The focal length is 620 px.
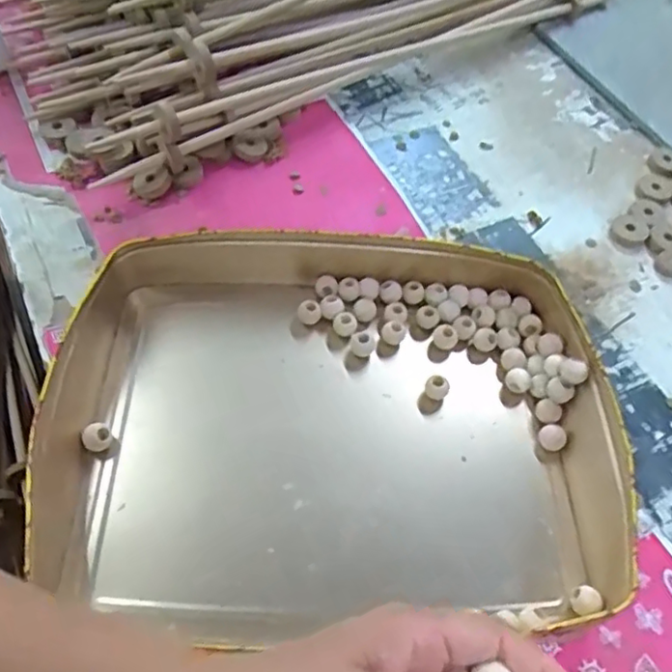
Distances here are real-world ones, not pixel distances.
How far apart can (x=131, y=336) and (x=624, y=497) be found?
0.377 meters

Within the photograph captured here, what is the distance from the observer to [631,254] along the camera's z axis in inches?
23.14

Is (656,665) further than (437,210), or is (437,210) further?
(437,210)

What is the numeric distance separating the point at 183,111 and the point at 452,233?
10.69 inches

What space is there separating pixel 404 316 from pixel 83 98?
0.393 m

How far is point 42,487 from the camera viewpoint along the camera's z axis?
1.283ft

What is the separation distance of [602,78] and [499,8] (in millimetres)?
150

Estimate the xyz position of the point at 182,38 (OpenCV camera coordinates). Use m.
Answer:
(-0.145, -0.281, 0.583)

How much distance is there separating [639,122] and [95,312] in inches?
24.01

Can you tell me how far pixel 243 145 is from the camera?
60.6cm

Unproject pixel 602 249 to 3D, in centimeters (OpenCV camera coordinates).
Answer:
(25.5, -8.3, 59.1)

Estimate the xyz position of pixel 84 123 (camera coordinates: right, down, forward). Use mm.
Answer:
(-251, -212, 615)

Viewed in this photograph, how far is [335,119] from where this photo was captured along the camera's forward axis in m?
0.635

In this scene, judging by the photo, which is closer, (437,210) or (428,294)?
(428,294)

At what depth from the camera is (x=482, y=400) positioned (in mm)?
485

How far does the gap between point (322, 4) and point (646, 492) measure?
1.864 feet

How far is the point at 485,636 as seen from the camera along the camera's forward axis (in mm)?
269

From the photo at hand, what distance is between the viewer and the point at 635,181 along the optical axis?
0.640m

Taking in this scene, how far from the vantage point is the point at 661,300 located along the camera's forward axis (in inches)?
22.18

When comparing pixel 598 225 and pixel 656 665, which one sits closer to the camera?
pixel 656 665

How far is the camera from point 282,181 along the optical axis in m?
0.604

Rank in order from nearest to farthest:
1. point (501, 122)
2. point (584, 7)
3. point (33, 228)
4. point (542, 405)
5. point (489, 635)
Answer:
point (489, 635)
point (542, 405)
point (33, 228)
point (501, 122)
point (584, 7)

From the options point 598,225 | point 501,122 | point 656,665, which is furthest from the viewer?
point 501,122
